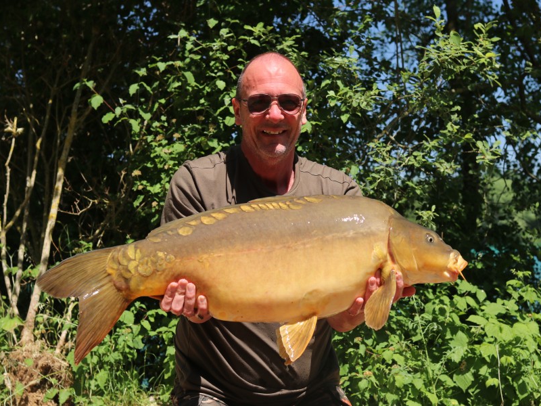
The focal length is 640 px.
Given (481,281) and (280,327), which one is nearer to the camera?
(280,327)

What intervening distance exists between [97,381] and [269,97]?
9.43 feet

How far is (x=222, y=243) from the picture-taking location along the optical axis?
223 centimetres

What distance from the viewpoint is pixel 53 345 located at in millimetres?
5108

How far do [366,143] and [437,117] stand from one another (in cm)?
81

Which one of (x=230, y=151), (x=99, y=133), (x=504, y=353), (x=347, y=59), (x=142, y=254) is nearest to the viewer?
(x=142, y=254)

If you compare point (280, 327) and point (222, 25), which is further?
point (222, 25)

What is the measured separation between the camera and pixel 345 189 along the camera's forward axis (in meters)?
2.92

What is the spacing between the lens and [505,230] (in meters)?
5.69

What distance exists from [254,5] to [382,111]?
4.64 feet

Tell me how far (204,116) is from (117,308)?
10.4 feet

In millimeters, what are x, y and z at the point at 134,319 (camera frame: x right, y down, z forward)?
(-1071, 917, 5034)

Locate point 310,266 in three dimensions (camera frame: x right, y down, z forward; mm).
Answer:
(138, 221, 2242)

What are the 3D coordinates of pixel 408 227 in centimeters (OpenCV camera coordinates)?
(51, 9, 235)

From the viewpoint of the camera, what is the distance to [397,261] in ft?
7.67

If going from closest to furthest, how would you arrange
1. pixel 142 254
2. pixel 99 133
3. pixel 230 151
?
pixel 142 254, pixel 230 151, pixel 99 133

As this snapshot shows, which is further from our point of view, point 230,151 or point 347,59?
point 347,59

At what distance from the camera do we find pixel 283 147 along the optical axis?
265 centimetres

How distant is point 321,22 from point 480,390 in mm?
3248

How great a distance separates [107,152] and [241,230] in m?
4.06

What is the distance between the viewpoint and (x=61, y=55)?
5935 mm

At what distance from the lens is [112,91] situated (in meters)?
5.91

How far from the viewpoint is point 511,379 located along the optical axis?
12.9 feet
